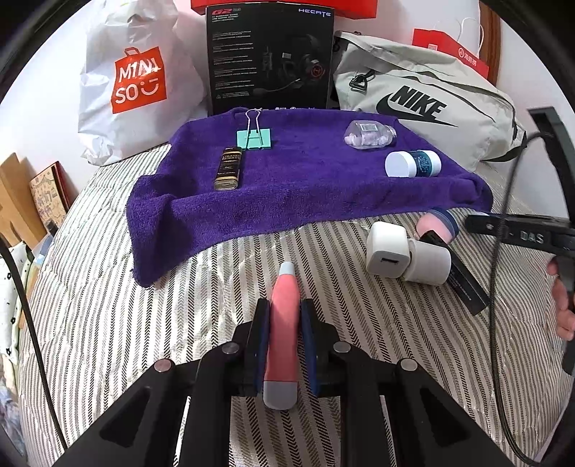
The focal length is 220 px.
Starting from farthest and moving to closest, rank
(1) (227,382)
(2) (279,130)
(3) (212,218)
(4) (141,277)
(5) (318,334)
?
(2) (279,130), (3) (212,218), (4) (141,277), (5) (318,334), (1) (227,382)

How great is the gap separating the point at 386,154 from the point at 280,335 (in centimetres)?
27.3

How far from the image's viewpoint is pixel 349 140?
0.26 metres

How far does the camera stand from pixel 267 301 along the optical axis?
0.11 m

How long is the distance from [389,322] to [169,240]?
15.1 cm

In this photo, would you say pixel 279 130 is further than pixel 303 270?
Yes

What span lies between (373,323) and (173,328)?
4.80 inches

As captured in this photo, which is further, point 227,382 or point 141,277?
point 141,277

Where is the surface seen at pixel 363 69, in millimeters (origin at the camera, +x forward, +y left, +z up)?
(283, -144, 327)

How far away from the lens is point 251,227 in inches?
6.22

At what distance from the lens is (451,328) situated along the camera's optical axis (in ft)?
0.37

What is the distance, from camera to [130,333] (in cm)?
11.2

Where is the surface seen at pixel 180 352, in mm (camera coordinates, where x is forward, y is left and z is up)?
(108, 60, -59)

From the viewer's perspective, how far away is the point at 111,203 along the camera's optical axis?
0.655 ft

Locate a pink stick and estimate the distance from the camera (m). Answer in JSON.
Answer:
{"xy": [284, 323], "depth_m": 0.107}

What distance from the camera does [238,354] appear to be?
0.07m

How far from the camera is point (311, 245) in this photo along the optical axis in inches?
6.32

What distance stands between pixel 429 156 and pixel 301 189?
176 mm
